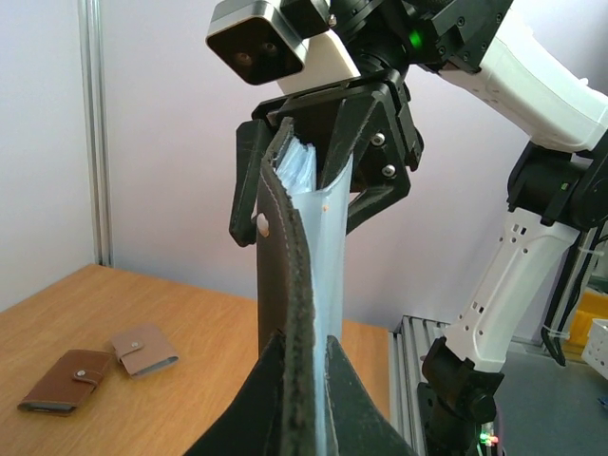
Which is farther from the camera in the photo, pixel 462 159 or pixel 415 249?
pixel 415 249

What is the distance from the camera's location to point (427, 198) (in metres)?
0.721

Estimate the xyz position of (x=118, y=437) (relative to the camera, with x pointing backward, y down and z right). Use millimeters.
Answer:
(-467, 269, -232)

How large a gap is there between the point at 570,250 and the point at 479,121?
300 mm

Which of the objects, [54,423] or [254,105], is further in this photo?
[254,105]

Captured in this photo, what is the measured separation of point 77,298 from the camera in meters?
0.736

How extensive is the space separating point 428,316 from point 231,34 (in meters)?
0.749

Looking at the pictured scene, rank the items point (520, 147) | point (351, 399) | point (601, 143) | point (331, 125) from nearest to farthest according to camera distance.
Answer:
1. point (351, 399)
2. point (331, 125)
3. point (601, 143)
4. point (520, 147)

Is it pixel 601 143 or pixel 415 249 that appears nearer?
pixel 601 143

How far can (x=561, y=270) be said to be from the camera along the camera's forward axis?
0.707 m

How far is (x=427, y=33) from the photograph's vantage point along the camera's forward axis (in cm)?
25.8

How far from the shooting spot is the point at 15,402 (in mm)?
499

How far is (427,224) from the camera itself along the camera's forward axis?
0.737m

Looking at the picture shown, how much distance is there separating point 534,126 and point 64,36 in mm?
807

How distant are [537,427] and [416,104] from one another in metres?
0.557

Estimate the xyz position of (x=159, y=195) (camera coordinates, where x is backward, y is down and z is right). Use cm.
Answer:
(-83.3, -6.7, -31.9)

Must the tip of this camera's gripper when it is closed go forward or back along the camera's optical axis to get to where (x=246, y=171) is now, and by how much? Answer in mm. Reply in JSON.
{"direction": "forward", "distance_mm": 116}

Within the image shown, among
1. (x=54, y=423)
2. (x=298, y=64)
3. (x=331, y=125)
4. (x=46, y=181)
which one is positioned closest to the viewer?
(x=298, y=64)

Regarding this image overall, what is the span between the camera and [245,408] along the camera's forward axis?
60 millimetres

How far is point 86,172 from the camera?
0.817 metres

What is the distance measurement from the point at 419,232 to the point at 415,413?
1.102ft

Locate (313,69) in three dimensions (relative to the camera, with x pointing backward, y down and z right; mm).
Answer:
(-216, -91, 7)

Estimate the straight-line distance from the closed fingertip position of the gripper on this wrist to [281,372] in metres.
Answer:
0.023

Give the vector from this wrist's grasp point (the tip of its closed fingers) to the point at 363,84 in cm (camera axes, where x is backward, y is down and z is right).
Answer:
(-11.2, -11.3, 3.4)

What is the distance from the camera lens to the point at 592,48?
597 millimetres

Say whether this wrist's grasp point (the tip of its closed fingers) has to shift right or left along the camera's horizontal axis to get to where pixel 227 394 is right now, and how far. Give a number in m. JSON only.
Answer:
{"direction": "left", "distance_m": 0.111}

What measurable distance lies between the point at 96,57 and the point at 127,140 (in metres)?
0.172
